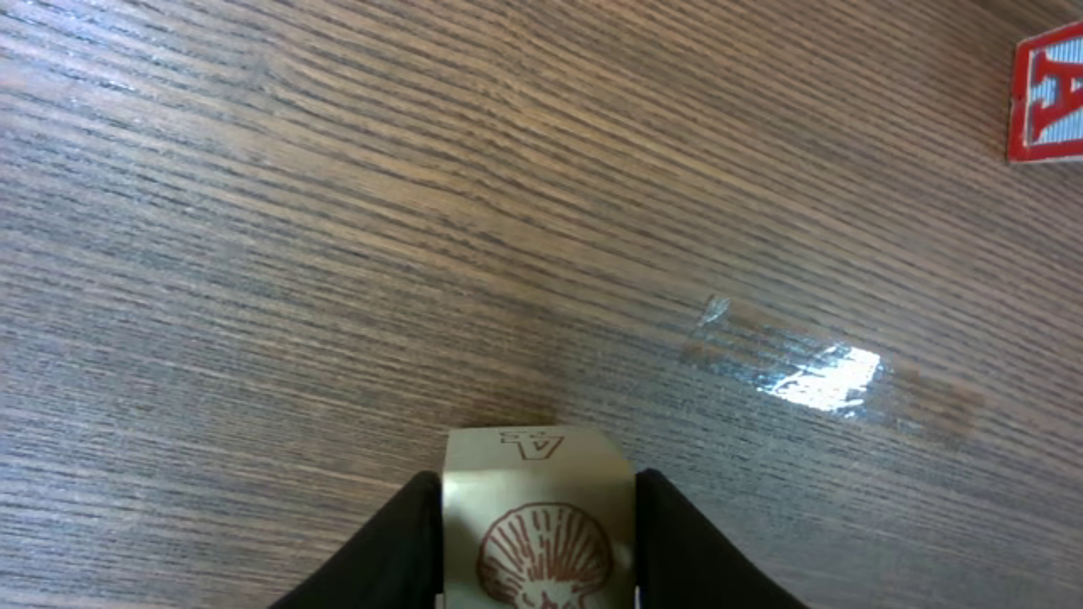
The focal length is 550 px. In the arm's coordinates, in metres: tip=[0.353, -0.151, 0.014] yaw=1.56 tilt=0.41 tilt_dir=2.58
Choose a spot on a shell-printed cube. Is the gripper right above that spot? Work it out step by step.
Shell-printed cube: at (528, 491)
Spot straight below the gripper: (538, 500)
Gap right in the image ≈ -0.003 m
Gap up in the image ≈ 0.007 m
Image right, in the arm's axes = (cos(yaw), sin(yaw)) = (cos(1.56), sin(1.56)) = (0.011, 1.000)
Image up, in the arm's axes = (-sin(yaw), cos(yaw)) = (-1.000, 0.011)
Move = gap right × image right + gap up × image up = -0.003 × (0.011, 1.000) + 0.007 × (-1.000, 0.011) = (-0.007, -0.003) m
Target = tip + move = (0.353, -0.151) + (-0.007, -0.003) = (0.346, -0.154) m
Distance to move = √((-0.007)² + (-0.003)²) = 0.008 m
Lined up (within 0.02 m)? 0.008 < 0.02, so yes
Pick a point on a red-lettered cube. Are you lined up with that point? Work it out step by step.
Red-lettered cube: at (1048, 93)
Spot straight below the gripper: (538, 500)
Gap right in the image ≈ 0.126 m
Gap up in the image ≈ 0.082 m
Image right, in the arm's axes = (cos(yaw), sin(yaw)) = (cos(1.56), sin(1.56)) = (0.011, 1.000)
Image up, in the arm's axes = (-sin(yaw), cos(yaw)) = (-1.000, 0.011)
Move = gap right × image right + gap up × image up = 0.126 × (0.011, 1.000) + 0.082 × (-1.000, 0.011) = (-0.081, 0.127) m
Target = tip + move = (0.353, -0.151) + (-0.081, 0.127) = (0.272, -0.024) m
Distance to move = √((-0.081)² + 0.127²) = 0.151 m
Lined up (within 0.02 m)? 0.151 ≥ 0.02, so no
